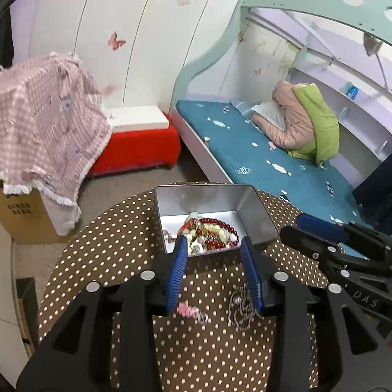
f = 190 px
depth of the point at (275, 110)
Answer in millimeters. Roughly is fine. About 1206mm.
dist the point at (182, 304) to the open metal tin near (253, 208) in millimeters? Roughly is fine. They're about 166mm apart.
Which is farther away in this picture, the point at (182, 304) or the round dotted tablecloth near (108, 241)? That's the round dotted tablecloth near (108, 241).
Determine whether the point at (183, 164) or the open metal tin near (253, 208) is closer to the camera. Should be the open metal tin near (253, 208).
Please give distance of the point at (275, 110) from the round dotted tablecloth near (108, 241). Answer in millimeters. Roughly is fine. Around 1410mm.
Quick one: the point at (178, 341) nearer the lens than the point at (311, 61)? yes
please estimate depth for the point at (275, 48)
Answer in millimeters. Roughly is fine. That's 1161mm.
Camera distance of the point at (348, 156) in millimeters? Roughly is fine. About 1173mm.
